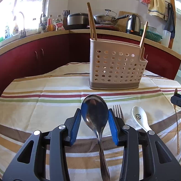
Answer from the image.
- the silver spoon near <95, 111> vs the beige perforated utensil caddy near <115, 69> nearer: the silver spoon
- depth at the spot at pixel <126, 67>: 8.7 inches
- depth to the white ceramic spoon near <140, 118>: 7.1 inches
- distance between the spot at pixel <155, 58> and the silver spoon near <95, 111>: 27.3 inches
